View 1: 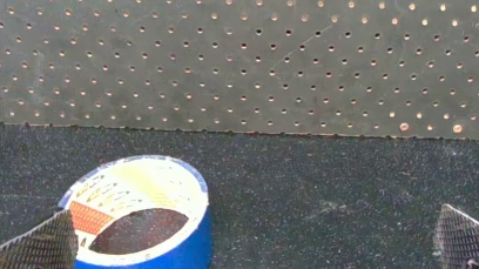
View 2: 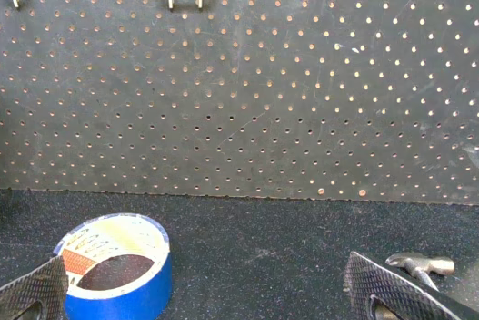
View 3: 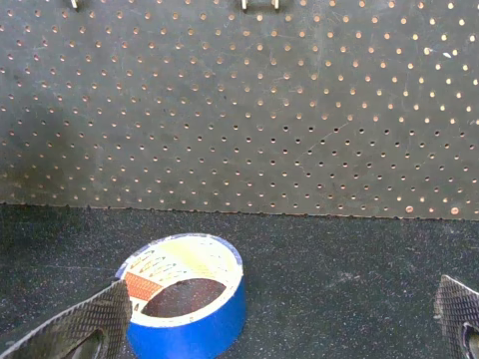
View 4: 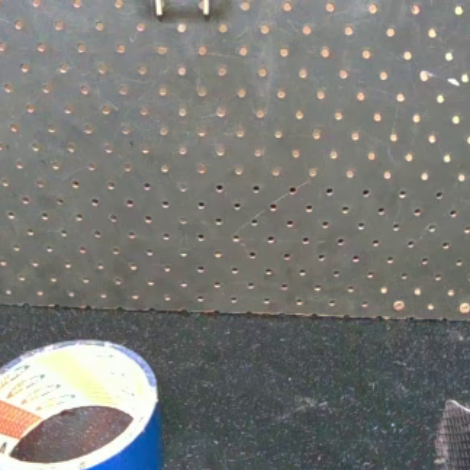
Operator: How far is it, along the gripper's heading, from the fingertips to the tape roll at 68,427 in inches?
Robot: 5 inches.
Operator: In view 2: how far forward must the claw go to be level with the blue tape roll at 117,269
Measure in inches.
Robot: 5 inches.
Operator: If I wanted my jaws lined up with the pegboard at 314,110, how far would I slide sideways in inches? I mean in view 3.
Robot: 1 inch right.
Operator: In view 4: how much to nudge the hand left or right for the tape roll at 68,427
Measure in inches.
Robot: 4 inches left.
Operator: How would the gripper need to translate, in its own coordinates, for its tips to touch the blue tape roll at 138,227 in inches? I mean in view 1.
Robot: 4 inches left / 6 inches down / 5 inches forward.
